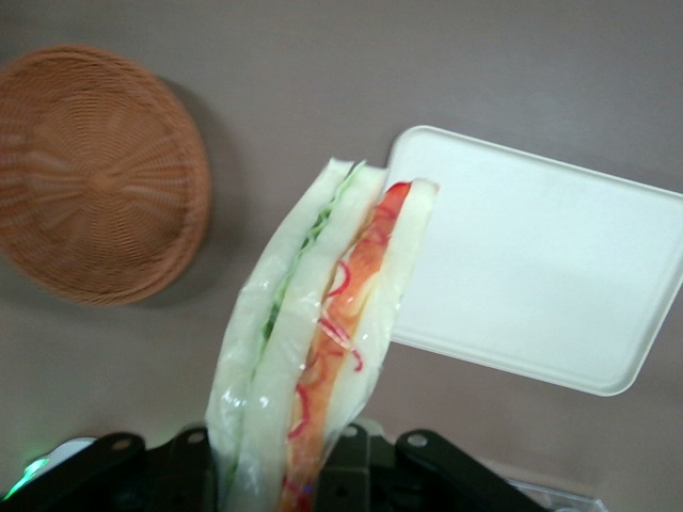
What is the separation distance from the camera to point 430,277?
1.709ft

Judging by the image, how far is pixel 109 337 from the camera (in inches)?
22.68

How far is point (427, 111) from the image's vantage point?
480mm

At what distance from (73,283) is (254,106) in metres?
0.32

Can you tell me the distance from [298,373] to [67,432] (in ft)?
2.22

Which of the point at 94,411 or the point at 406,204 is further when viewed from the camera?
the point at 94,411

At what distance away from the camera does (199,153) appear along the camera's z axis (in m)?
0.46

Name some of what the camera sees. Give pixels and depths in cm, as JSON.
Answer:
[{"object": "sandwich", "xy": [317, 353], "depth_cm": 12.6}, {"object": "basket", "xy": [91, 172], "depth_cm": 51.5}, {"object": "tray", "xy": [534, 268], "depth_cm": 50.8}]

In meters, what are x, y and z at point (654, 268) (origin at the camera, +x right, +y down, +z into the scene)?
(0.376, 0.008, 0.498)

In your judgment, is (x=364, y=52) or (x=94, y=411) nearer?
(x=364, y=52)

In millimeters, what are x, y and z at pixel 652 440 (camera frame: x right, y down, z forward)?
(411, 238, 550)

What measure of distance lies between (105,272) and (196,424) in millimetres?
498

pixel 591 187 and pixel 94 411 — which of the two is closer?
pixel 591 187

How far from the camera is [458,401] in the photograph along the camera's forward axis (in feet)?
1.83

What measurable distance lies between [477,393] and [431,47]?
0.43 metres

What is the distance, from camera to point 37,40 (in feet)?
1.62

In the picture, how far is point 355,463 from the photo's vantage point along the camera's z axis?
0.10 meters

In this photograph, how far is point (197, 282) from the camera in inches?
21.53
